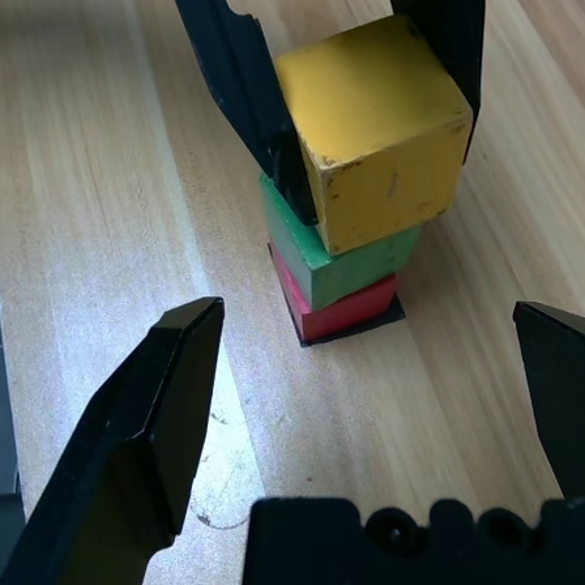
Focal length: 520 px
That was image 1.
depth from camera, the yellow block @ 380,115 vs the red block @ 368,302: closer
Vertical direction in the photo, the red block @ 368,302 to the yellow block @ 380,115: up.
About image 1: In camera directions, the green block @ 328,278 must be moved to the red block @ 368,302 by 2 centimeters right, 1 centimeter down and 4 centimeters forward.
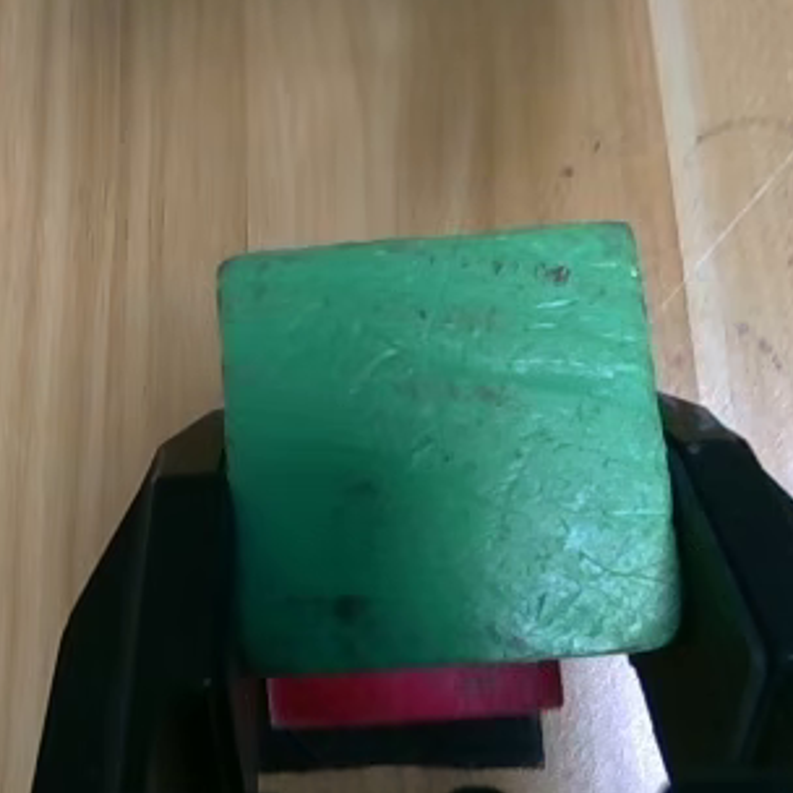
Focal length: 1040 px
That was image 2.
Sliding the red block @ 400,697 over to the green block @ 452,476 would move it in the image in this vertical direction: up.
